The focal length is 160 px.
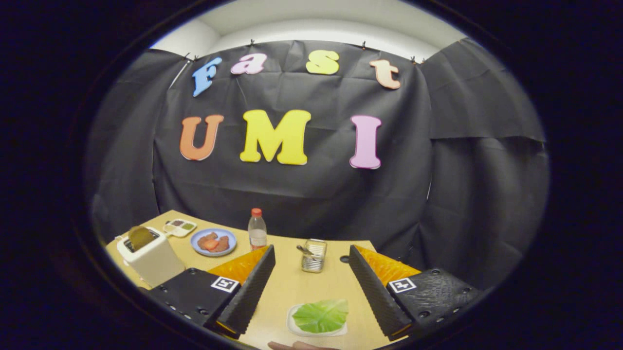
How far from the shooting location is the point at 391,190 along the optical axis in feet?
2.536

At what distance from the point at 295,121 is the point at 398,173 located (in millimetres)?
618

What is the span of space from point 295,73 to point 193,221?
1.087m

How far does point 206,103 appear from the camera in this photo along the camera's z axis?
67.1 centimetres

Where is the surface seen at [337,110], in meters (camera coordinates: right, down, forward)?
(0.106, -0.391, 0.725)

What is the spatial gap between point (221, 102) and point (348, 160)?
82.3 centimetres

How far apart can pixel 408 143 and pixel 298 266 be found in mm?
845

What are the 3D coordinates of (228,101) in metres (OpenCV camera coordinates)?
(-0.503, -0.502, 0.687)

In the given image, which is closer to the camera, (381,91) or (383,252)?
(381,91)

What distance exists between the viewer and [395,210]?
781 millimetres

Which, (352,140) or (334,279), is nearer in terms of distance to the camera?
(334,279)

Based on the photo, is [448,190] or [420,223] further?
[420,223]

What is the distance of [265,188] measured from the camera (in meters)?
0.774

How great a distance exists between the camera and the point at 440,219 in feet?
1.878

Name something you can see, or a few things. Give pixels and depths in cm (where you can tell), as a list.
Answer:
- bread slice (140, 237)
- small white tray (292, 324)
- worktop (297, 287): 35.8 cm

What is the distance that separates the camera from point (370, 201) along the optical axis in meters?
0.792

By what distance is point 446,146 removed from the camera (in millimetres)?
589

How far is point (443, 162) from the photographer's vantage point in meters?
0.612
